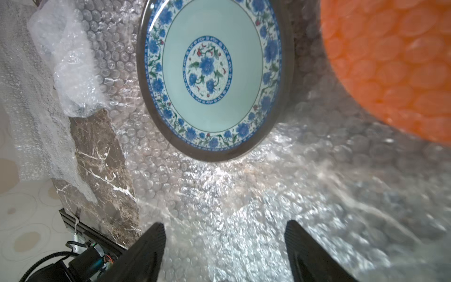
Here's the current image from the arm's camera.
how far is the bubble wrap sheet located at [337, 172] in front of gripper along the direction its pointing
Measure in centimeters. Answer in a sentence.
Ignoring sideways offset, the bubble wrap sheet located at [337, 172] is ahead of the fingertips along the gripper's axis by 3.5 cm.
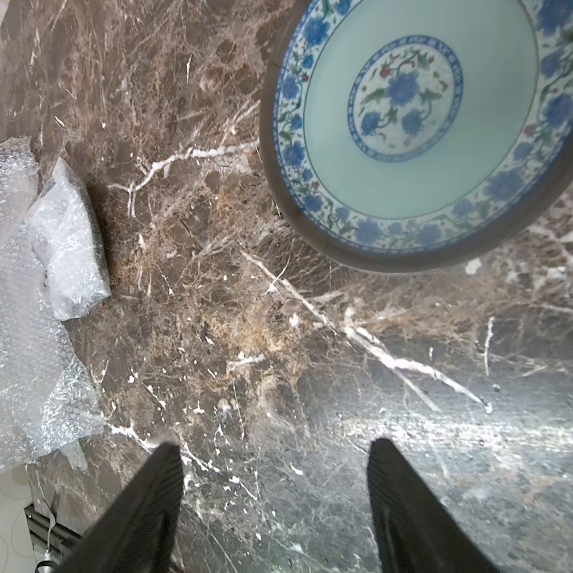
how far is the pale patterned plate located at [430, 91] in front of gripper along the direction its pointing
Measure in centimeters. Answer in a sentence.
Ignoring sideways offset, the pale patterned plate located at [430, 91] is ahead of the fingertips along the gripper's axis by 11.3 cm.
